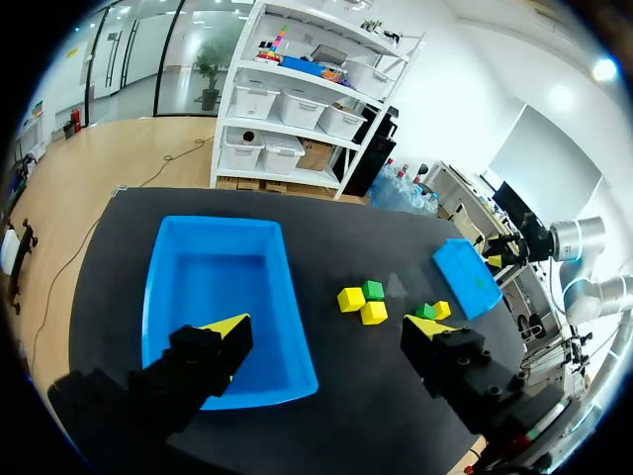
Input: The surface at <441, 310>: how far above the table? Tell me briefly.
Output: Its height is 3 centimetres.
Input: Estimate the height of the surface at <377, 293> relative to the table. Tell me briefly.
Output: Its height is 3 centimetres.
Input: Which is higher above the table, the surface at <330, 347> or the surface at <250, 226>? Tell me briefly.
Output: The surface at <250, 226> is higher.
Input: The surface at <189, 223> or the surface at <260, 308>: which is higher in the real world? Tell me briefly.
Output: It's the surface at <189, 223>.
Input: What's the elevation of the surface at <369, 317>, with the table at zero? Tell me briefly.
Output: Its height is 2 centimetres.
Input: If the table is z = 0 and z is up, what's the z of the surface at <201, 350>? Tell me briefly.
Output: It's 20 centimetres up.
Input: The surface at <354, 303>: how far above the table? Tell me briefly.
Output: Its height is 3 centimetres.
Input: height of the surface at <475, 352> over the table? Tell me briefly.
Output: It's 23 centimetres up.
